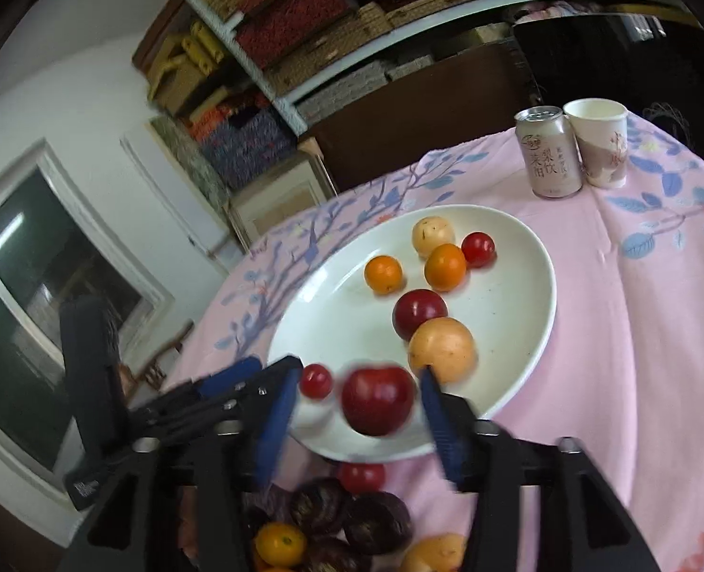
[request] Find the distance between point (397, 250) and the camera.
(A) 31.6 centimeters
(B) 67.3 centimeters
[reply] A
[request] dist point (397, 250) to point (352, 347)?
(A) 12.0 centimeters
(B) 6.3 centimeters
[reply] A
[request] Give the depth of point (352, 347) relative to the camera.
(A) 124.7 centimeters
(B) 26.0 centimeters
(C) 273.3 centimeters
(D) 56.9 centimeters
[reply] B
